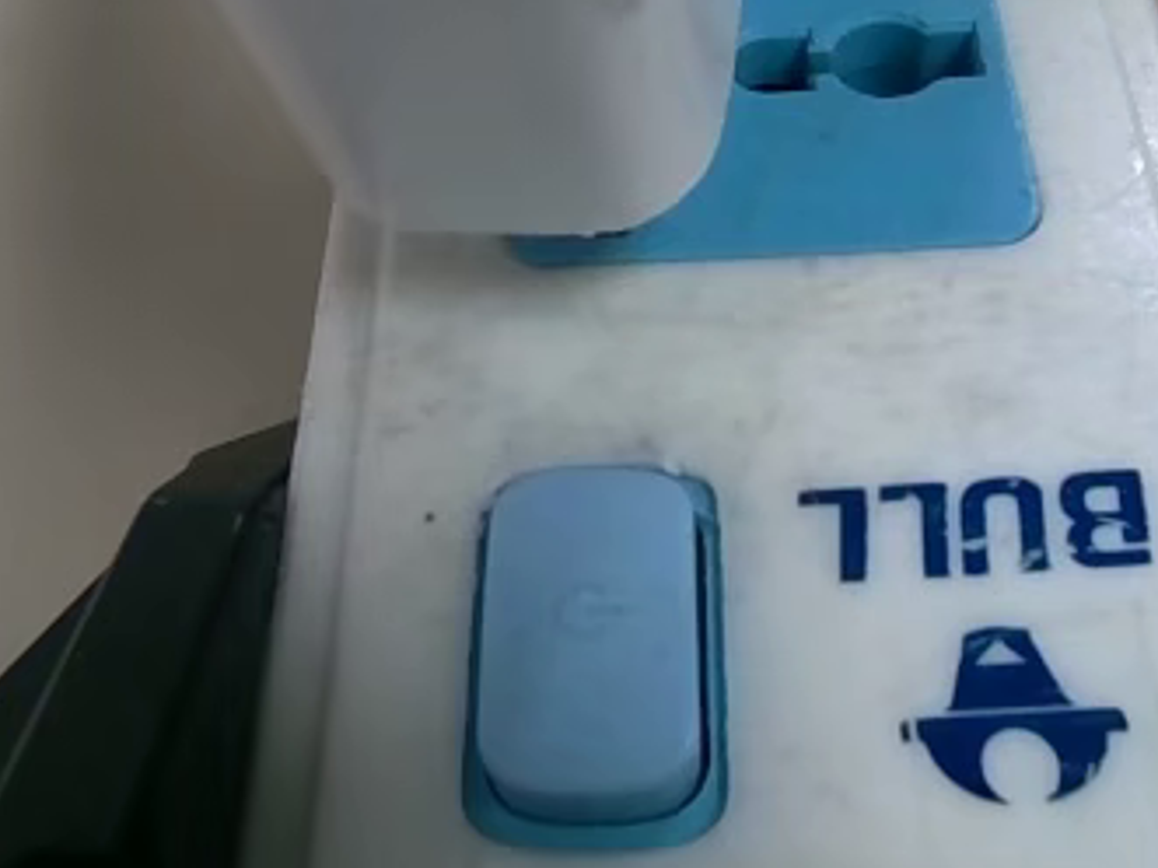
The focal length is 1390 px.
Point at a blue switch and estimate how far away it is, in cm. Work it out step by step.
Position in the image: (596, 701)
Edges: (592, 467), (592, 848)
Apparent span = 848 - 467 = 381 px
Real span ≈ 1.9 cm
Distance from the camera = focal length × real span / apparent span = 1390 × 1.9 / 381 = 6.9 cm
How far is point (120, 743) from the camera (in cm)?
6.3
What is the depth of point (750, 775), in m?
0.067
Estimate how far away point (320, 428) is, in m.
0.078
